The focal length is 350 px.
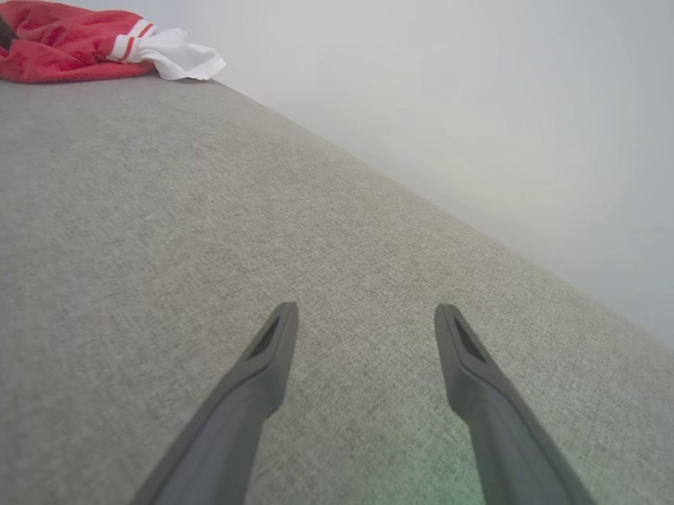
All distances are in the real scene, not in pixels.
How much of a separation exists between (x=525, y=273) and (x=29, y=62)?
0.413 m

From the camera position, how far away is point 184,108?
11.98 inches

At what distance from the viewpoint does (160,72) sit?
14.34 inches

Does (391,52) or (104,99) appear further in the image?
(391,52)

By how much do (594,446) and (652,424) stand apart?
0.132 feet

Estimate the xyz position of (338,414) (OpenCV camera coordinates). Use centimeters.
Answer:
(0.1, 5.4, 11.7)

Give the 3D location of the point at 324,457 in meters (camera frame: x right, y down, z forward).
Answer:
(-0.004, 0.062, 0.106)

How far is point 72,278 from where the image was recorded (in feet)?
0.472

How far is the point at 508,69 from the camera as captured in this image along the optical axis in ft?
1.105

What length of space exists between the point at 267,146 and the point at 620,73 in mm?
303

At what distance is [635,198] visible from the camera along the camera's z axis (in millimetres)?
298

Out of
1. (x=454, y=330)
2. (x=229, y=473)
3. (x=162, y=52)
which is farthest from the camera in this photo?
(x=162, y=52)

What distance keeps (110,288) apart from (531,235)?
1.275 feet

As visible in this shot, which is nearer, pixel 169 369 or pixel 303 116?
pixel 169 369

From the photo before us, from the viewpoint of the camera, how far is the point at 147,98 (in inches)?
12.10

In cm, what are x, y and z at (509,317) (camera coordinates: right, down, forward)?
(8.7, 3.3, 17.1)

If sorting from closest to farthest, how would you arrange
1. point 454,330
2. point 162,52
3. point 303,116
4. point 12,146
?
point 454,330 < point 12,146 < point 162,52 < point 303,116

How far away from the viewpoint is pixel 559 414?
0.131 meters

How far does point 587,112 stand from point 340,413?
34.7 centimetres

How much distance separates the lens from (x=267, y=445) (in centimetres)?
10.7

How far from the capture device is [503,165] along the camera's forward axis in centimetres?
37.4

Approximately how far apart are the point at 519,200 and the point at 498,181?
3.3 cm
